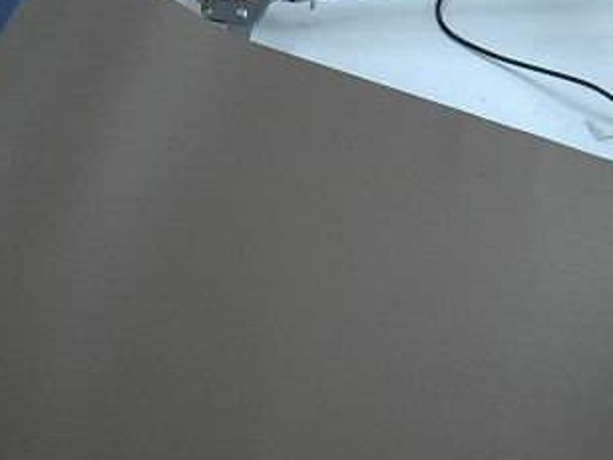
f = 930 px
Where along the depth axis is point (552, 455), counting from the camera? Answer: 0.344 m
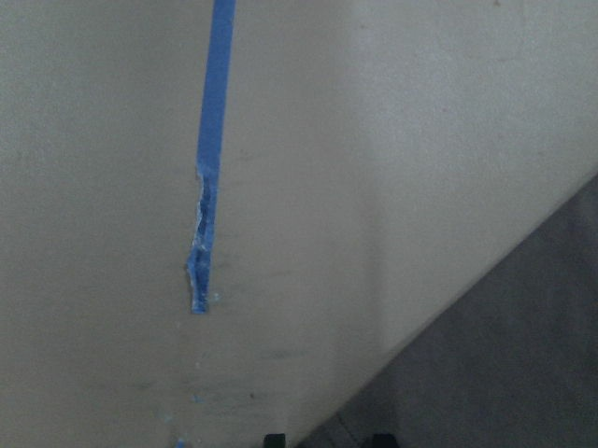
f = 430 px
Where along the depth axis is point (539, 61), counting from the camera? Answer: 0.188 m
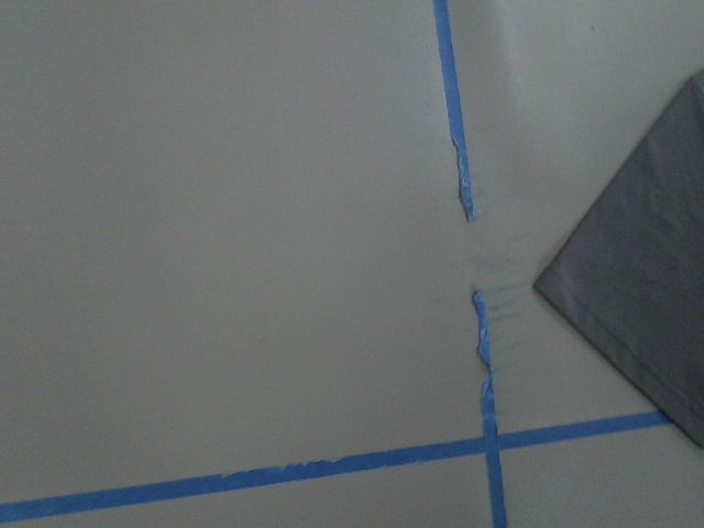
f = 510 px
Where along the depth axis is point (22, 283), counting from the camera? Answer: 0.296 m
